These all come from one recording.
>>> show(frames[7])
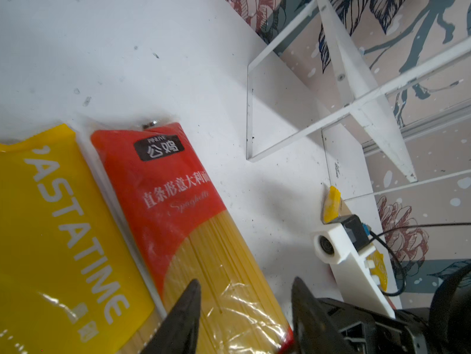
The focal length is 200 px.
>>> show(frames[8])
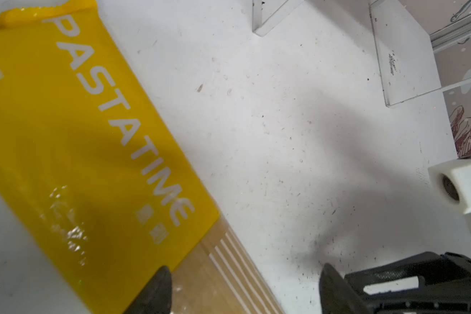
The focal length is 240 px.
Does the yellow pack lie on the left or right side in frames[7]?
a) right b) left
b
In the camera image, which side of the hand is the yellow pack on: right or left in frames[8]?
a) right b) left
b
